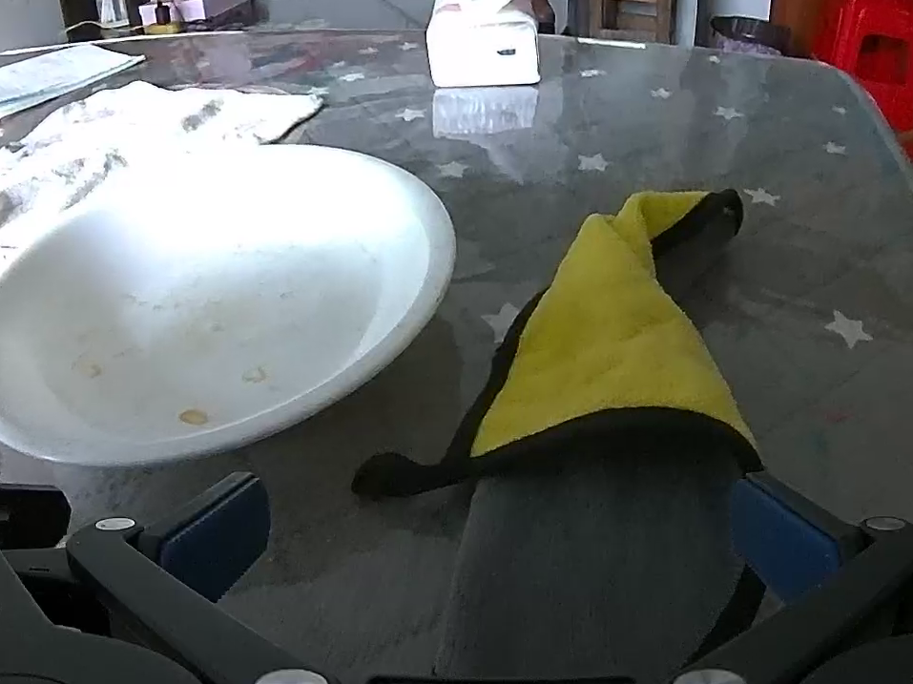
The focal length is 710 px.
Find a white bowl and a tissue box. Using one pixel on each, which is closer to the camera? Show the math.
White bowl: pixel (207, 302), depth ~ 32.7 cm
Tissue box: pixel (478, 44), depth ~ 53.9 cm
Compare the depths: 32.7 < 53.9
Answer: white bowl
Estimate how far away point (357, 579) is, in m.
0.214
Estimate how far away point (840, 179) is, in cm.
43.2
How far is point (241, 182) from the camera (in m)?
0.366
